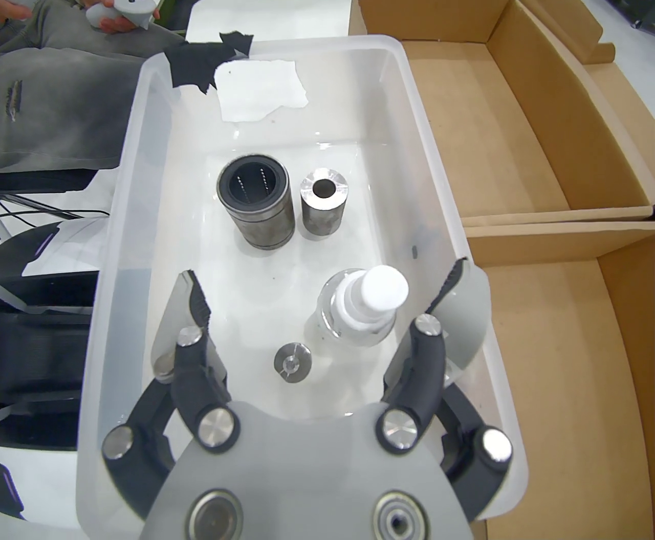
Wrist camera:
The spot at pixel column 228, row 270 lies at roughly 224 mm from the camera.
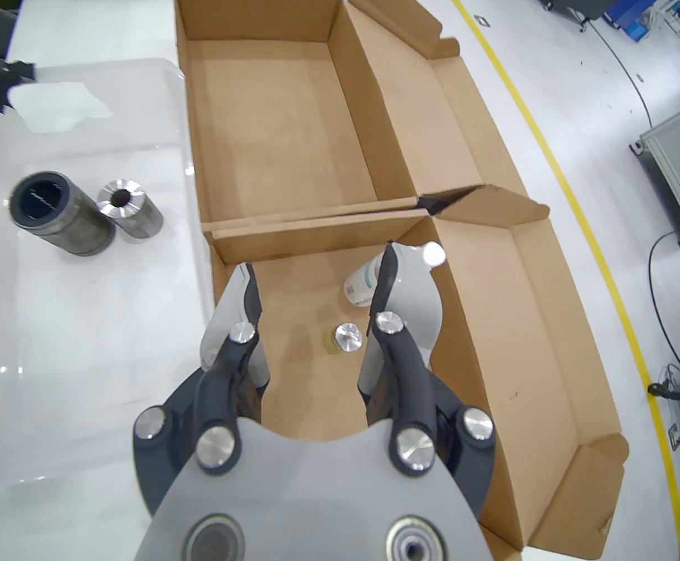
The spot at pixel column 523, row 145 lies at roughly 1438 mm from the camera.
